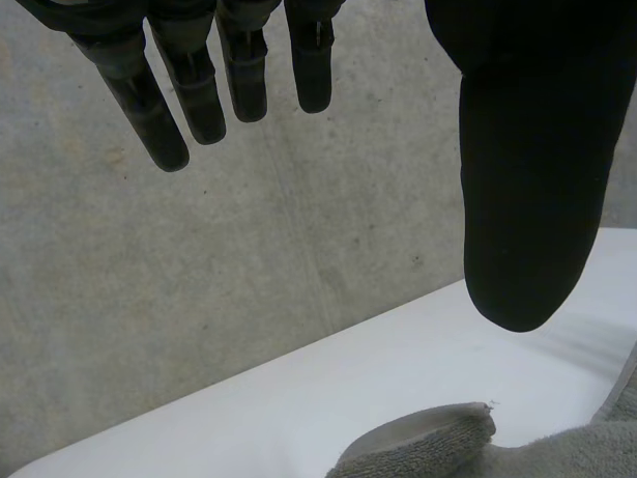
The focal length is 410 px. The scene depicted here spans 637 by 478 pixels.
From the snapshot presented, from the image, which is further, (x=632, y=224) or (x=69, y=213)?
(x=632, y=224)

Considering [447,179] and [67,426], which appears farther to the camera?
[447,179]

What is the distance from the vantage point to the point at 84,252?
63.0 centimetres

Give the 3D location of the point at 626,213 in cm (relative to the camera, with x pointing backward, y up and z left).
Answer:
(-95.8, 6.2, -73.5)

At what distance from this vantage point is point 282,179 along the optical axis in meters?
0.718

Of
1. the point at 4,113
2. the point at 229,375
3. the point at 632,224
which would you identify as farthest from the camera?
the point at 632,224

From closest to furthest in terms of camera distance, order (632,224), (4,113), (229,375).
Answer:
(4,113) → (229,375) → (632,224)

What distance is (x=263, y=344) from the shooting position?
72.6cm

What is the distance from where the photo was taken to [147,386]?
26.42 inches

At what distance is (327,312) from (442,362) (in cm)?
26.4

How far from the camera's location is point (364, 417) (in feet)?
1.587

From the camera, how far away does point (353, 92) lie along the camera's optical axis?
0.748 m

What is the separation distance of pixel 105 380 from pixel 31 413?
0.364ft

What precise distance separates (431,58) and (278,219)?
43.7 centimetres

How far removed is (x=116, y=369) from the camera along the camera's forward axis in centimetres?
65.5

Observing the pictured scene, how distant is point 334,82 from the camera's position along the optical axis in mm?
734

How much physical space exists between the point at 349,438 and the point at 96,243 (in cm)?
47.5

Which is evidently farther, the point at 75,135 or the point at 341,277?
the point at 341,277

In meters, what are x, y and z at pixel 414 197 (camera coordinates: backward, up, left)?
(-0.800, 0.081, -0.190)

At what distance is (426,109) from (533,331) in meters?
0.461

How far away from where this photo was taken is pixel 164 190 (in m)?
0.660

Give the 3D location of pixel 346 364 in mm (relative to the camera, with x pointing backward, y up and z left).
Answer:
(-629, -195, -44)

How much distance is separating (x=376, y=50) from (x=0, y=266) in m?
0.716
